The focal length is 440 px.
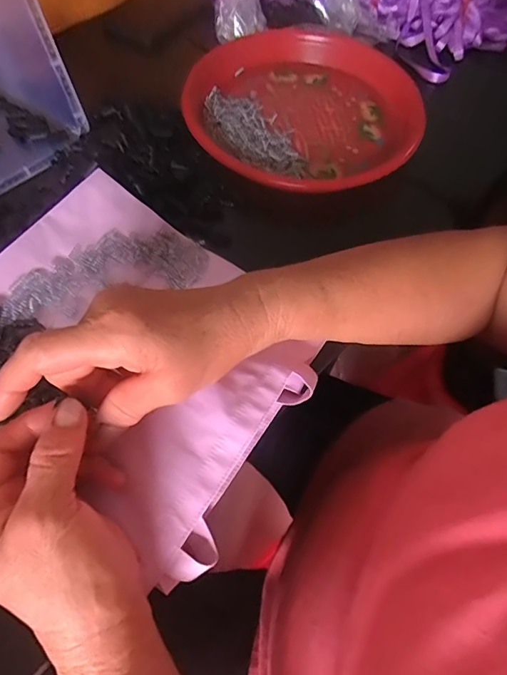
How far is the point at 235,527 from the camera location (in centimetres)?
101.9

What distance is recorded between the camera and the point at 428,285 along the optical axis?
29.7 centimetres

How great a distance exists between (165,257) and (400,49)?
1.326 ft

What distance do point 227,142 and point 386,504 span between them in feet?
1.150

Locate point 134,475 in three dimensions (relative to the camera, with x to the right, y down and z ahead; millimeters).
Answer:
(-73, 86, 275)

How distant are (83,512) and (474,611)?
18.9 centimetres

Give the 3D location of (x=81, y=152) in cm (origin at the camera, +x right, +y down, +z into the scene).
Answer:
(-15.8, -17.1, 40.8)

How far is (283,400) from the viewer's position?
0.306 metres

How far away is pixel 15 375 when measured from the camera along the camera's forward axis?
221 mm

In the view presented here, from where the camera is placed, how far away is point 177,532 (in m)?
0.267

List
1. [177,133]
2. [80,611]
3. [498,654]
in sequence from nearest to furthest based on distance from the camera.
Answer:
[498,654] → [80,611] → [177,133]

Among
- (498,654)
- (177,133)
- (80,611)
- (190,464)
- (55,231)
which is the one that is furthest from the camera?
(177,133)

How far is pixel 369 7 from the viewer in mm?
517

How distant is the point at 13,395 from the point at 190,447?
0.109 m

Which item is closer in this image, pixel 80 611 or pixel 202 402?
pixel 80 611

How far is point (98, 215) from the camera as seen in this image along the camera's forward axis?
1.212 feet

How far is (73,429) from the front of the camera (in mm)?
235

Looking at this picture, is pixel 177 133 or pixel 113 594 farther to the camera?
pixel 177 133

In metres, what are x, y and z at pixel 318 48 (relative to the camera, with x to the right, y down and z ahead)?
(0.073, -0.322, 0.486)

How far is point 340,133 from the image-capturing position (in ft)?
1.467

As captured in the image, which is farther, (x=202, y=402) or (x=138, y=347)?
(x=202, y=402)

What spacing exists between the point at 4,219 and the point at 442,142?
100.0 centimetres

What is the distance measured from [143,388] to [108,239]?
0.599 feet
